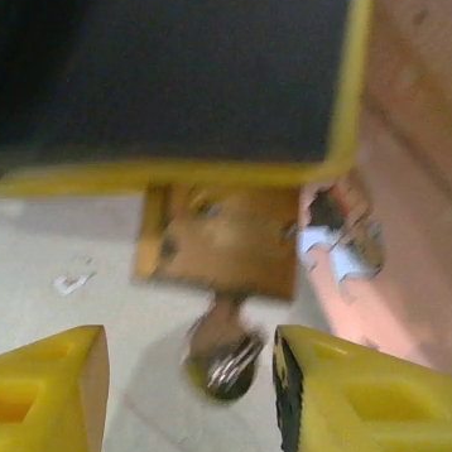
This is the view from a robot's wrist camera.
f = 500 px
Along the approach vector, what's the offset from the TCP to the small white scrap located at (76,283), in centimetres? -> About 4.3 cm
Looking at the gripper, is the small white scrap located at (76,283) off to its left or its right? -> Left
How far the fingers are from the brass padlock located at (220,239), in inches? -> About 1.2 in
